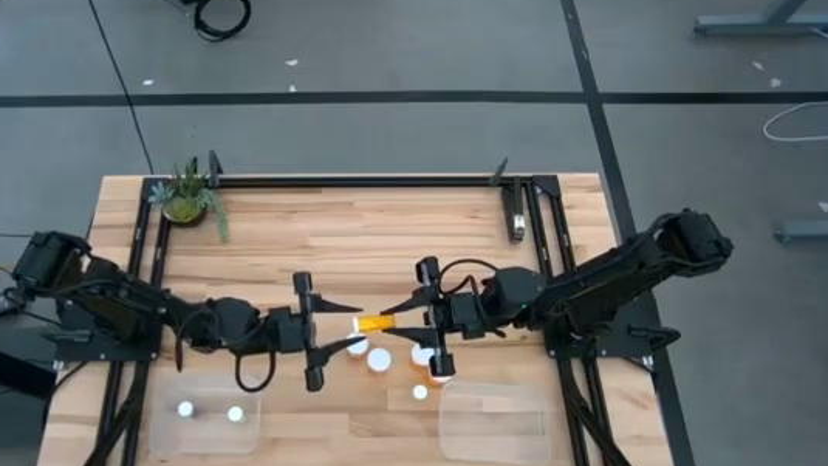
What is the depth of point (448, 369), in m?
0.719
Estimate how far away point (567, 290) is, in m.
0.750
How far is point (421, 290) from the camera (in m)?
0.752
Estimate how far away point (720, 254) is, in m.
0.679
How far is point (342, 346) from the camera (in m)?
0.748
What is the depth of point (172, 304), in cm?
73.6
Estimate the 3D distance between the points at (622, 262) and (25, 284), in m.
0.827
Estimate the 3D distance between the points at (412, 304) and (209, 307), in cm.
29.8
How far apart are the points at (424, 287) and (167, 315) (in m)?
0.384
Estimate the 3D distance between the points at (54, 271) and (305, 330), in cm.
36.1
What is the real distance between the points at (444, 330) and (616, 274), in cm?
25.6
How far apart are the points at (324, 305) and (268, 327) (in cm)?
9.0
